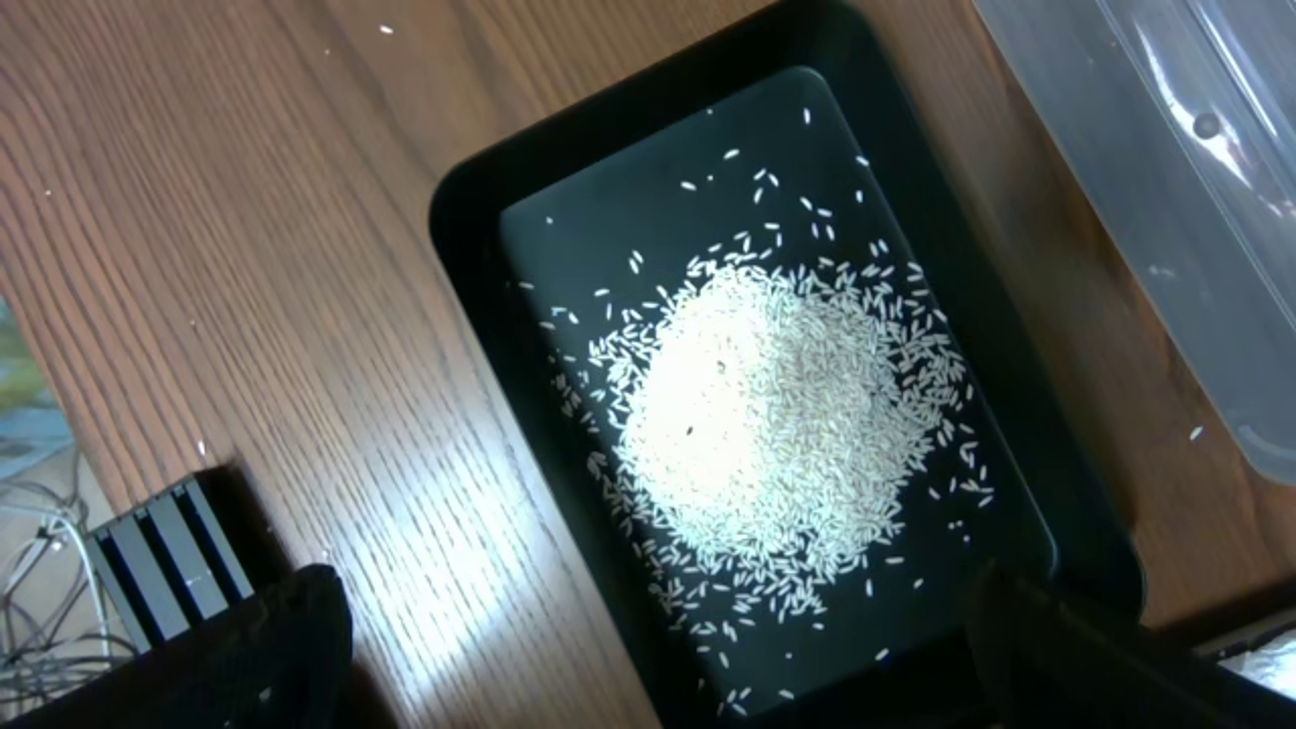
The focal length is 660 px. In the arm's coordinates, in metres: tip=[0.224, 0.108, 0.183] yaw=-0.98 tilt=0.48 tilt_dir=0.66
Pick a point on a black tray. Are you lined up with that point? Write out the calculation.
Black tray: pixel (541, 225)
Going straight down, the gripper lands at: (666, 453)
Offset right in the picture ≈ -0.055 m
Offset up in the picture ≈ 0.099 m
Picture right, in the arm's axes = (cos(yaw), sin(yaw)) = (cos(-0.98), sin(-0.98)) = (0.557, -0.830)
Picture up, in the arm's axes = (-sin(yaw), cos(yaw)) = (0.830, 0.557)
Move = offset right * picture right + offset up * picture up = -0.055 * (0.557, -0.830) + 0.099 * (0.830, 0.557) = (0.052, 0.101) m
Target = tip + move = (0.224, 0.108) + (0.052, 0.101) = (0.276, 0.209) m
Distance to move = sqrt(0.052^2 + 0.101^2) = 0.114 m
Lined up (within 0.02 m)? 0.114 >= 0.02, so no
